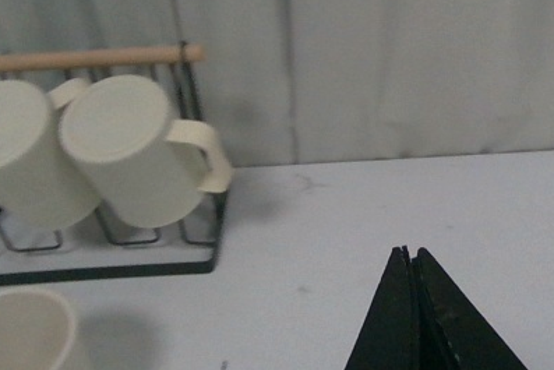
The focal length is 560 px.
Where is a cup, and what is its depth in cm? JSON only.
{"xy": [151, 162], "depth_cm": 36.9}
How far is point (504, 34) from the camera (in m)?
0.502
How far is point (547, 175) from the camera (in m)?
0.575
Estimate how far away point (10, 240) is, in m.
0.489
